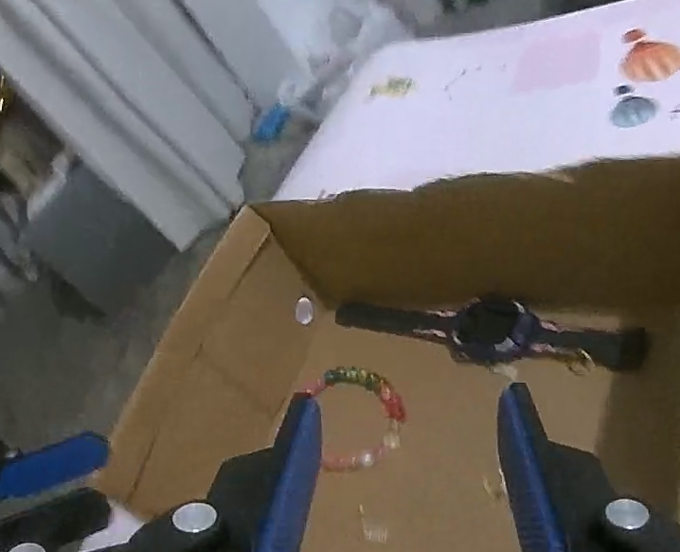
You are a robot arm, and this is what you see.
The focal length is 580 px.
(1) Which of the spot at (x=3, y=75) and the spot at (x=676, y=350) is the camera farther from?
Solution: the spot at (x=3, y=75)
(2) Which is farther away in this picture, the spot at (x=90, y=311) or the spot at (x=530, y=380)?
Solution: the spot at (x=90, y=311)
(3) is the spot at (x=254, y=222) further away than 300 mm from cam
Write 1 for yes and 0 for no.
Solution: 1
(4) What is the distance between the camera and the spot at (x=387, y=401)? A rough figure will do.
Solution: 367 mm
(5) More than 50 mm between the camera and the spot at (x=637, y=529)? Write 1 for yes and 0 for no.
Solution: 1
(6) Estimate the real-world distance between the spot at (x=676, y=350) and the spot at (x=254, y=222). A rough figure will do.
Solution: 281 mm
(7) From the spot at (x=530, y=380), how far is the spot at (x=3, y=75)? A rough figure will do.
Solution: 1452 mm
